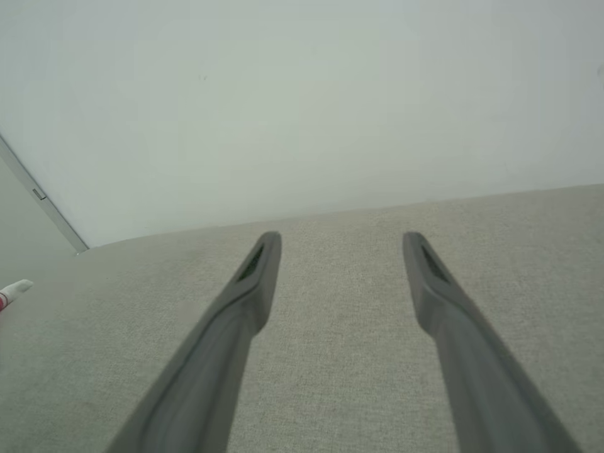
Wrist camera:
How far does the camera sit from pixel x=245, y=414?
25.4 centimetres

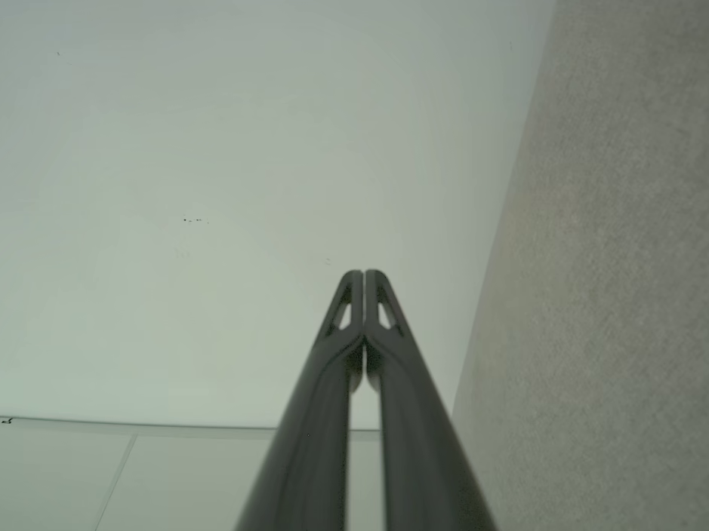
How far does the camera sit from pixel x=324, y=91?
54.5 centimetres

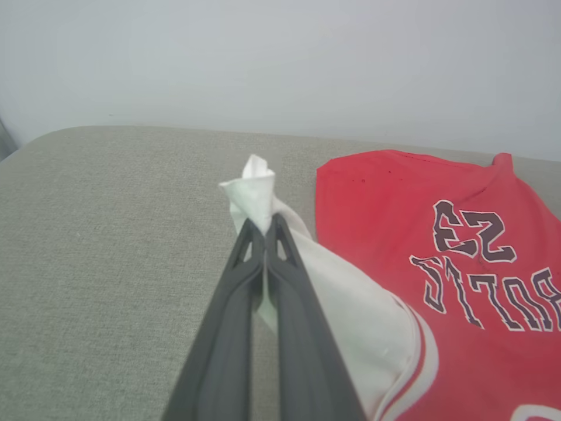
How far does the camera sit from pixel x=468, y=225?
32.8 centimetres

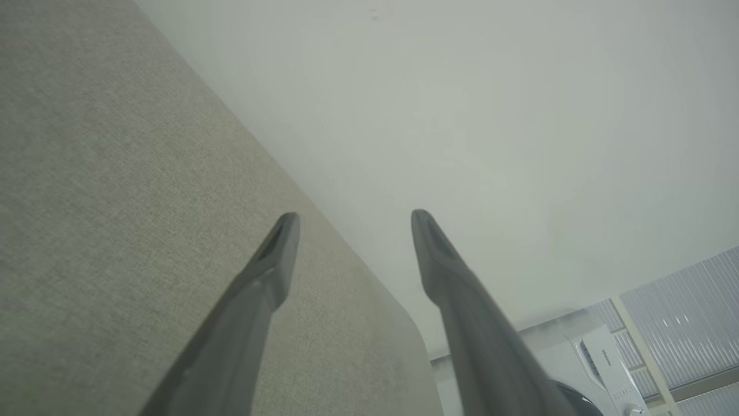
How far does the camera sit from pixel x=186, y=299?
19.9 centimetres

